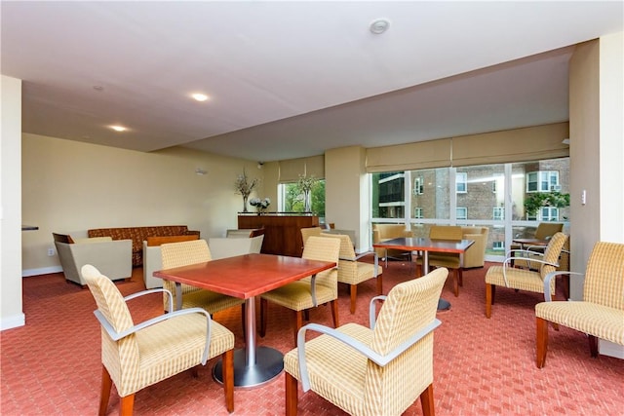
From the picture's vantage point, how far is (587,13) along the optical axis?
1.90 m

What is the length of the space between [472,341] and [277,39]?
2968 mm

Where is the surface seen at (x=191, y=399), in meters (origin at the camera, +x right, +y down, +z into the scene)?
(-0.74, 1.19, 1.77)

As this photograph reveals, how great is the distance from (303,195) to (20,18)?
19.0ft

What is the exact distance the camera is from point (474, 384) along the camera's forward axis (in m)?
1.89

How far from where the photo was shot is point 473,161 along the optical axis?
19.0 feet

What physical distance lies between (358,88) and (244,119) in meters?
1.82

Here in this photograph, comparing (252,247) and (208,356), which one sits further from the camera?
(252,247)

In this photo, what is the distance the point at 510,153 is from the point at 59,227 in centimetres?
863

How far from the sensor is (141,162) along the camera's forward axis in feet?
21.4

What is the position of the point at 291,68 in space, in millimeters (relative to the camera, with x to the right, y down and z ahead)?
(-194, -1293, 2658)

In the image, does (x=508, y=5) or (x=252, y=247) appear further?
(x=252, y=247)

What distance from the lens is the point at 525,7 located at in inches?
72.3

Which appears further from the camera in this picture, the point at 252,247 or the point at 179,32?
the point at 252,247

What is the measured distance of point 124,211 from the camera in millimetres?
6223

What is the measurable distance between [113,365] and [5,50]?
109 inches

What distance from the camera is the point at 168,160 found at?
275 inches

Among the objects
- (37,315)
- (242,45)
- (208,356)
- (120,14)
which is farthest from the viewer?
(37,315)

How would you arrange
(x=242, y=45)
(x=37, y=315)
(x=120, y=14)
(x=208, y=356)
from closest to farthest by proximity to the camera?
1. (x=208, y=356)
2. (x=120, y=14)
3. (x=242, y=45)
4. (x=37, y=315)

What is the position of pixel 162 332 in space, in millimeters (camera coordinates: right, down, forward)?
(-870, 726, 1667)

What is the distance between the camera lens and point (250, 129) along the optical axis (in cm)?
552

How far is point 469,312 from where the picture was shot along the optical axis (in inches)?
124

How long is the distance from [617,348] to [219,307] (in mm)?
3074
